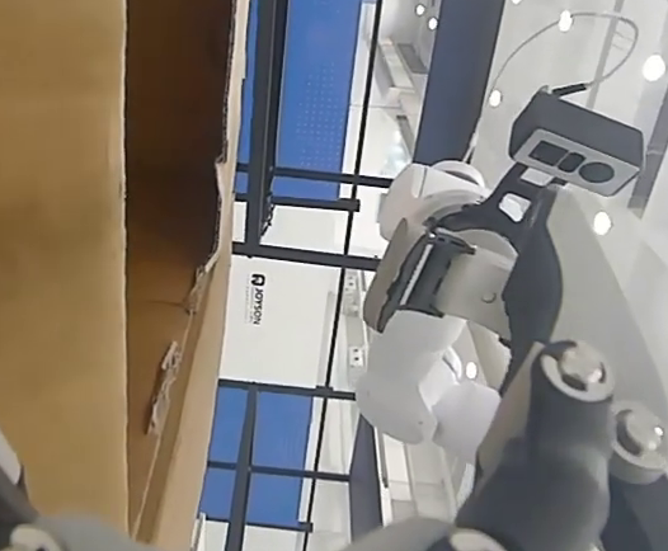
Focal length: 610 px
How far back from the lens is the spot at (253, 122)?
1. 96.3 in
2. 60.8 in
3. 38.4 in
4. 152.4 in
3
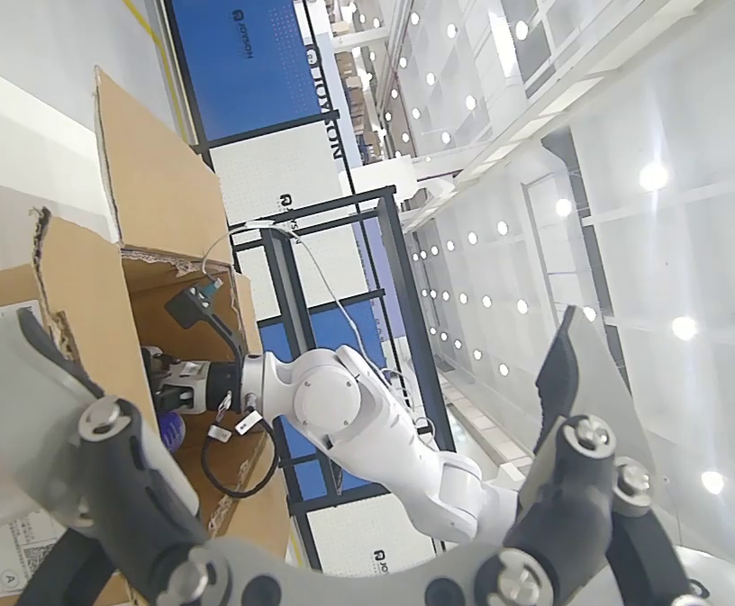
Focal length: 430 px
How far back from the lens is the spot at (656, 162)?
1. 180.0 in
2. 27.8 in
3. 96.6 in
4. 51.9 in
1
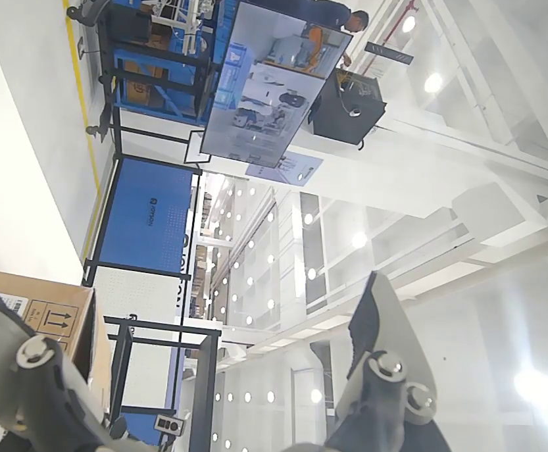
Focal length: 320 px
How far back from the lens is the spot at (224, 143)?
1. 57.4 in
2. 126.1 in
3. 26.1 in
2
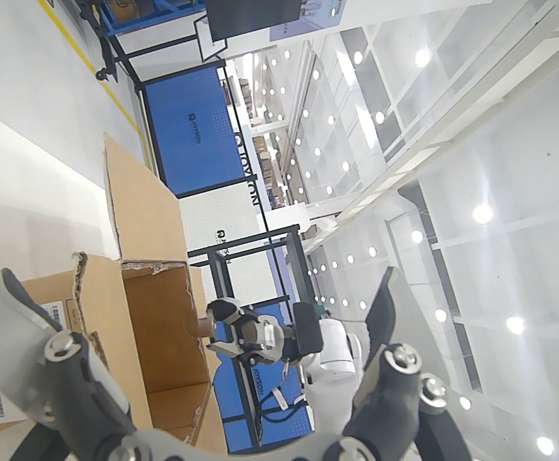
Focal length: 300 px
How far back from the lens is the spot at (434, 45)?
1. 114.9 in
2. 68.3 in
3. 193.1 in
3
